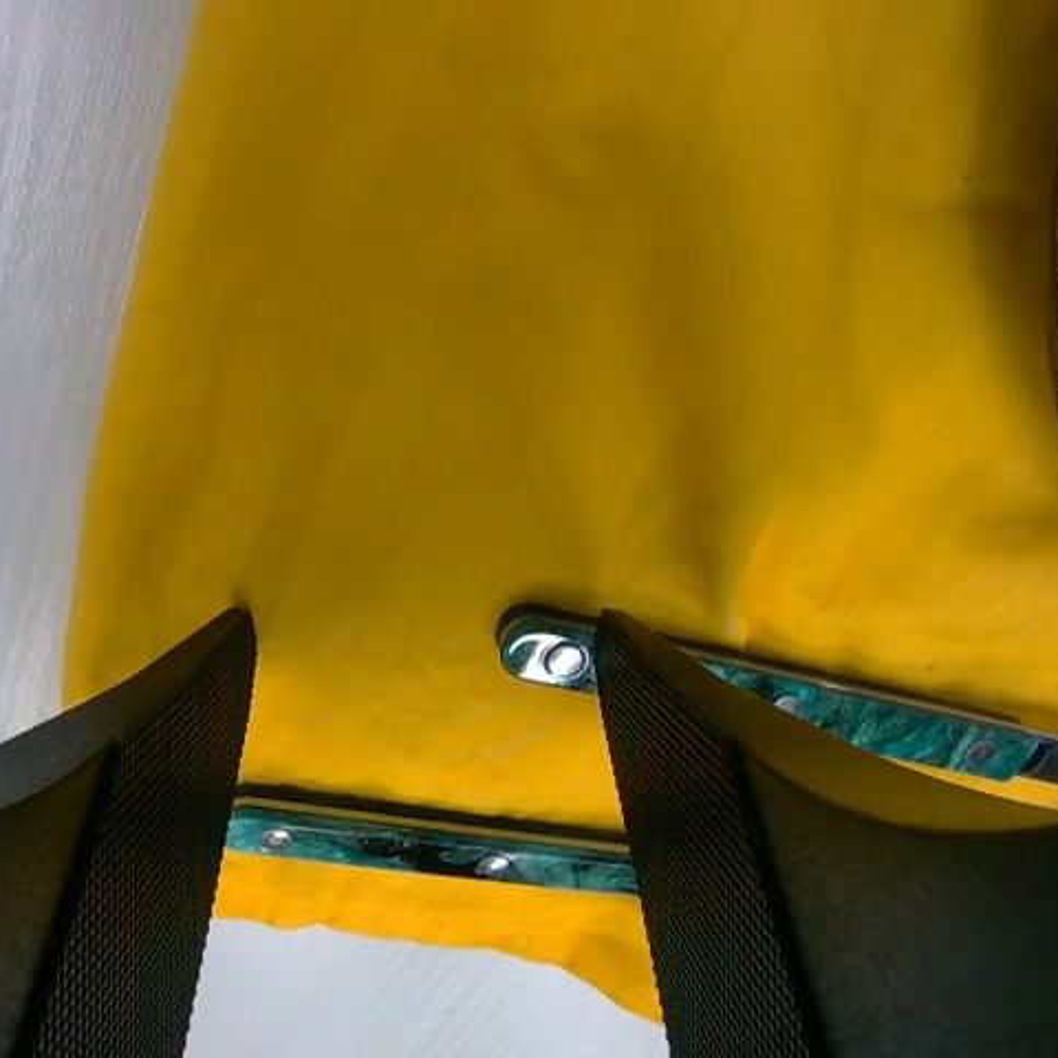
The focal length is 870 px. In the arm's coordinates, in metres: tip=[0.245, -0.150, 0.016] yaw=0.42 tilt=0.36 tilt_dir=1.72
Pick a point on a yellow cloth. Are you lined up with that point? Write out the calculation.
Yellow cloth: pixel (642, 307)
Spot straight below the gripper: (420, 632)
Error right in the image ≈ 0.031 m
Error up in the image ≈ 0.057 m
Image right, in the arm's axes = (cos(yaw), sin(yaw)) = (cos(0.42), sin(0.42)) = (0.913, 0.408)
Image up, in the arm's axes = (-sin(yaw), cos(yaw)) = (-0.408, 0.913)
Move = error right × image right + error up × image up = 0.031 × (0.913, 0.408) + 0.057 × (-0.408, 0.913) = (0.005, 0.065) m
Goal = tip + move = (0.245, -0.150) + (0.005, 0.065) = (0.250, -0.085) m
Distance to move = √(0.005² + 0.065²) = 0.065 m
Lined up (within 0.02 m)? 0.065 ≥ 0.02, so no
